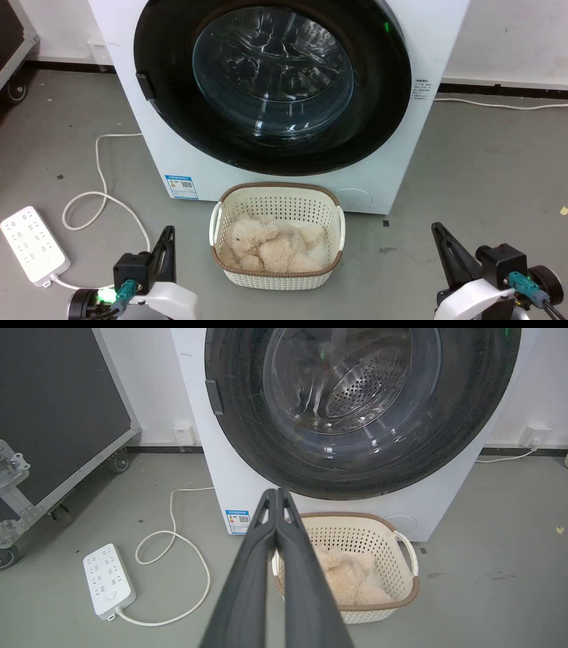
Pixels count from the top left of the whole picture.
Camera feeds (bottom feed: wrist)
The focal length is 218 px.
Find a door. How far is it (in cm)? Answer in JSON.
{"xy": [249, 416], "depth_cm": 42.3}
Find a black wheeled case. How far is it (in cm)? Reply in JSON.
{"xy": [57, 408], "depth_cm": 71.5}
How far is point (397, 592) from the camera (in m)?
0.474
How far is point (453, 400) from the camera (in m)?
0.355
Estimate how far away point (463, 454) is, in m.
0.449
